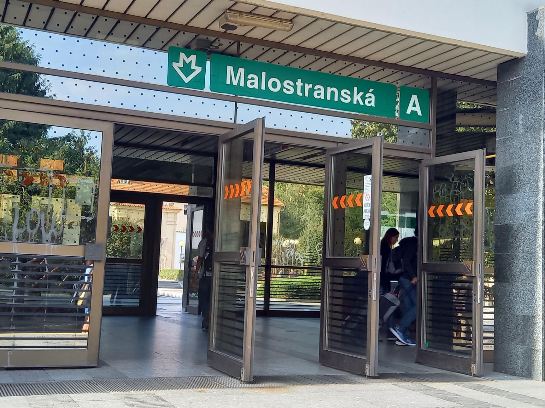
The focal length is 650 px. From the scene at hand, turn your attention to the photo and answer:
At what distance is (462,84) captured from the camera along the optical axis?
7741 millimetres

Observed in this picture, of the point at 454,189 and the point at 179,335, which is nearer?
the point at 454,189

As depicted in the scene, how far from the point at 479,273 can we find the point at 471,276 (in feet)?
0.52

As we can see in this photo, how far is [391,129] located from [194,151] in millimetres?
4809

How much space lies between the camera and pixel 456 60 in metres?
7.09

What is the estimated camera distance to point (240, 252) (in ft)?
18.7

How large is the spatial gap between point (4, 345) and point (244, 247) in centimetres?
218

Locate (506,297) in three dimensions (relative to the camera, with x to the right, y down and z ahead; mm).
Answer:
(2454, 988, 6784)

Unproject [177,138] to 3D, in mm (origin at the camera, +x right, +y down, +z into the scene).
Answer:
(-1486, -1023, 10155)

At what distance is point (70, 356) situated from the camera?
18.8 feet

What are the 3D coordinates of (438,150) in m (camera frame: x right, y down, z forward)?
(1.92, -0.62, 7.48)

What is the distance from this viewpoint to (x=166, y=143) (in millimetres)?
10557

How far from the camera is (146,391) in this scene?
4936mm

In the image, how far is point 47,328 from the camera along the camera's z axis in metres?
5.65

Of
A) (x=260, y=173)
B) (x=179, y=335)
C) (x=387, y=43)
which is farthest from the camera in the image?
(x=179, y=335)

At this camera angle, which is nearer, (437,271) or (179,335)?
(437,271)

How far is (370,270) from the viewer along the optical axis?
6011 mm

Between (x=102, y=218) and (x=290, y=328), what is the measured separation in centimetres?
556

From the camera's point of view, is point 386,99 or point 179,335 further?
point 179,335

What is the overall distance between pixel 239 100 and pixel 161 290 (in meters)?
22.9

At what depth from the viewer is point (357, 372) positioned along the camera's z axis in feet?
20.2

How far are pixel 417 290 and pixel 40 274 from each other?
188 inches

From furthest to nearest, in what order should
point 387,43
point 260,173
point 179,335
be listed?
point 179,335 > point 387,43 > point 260,173
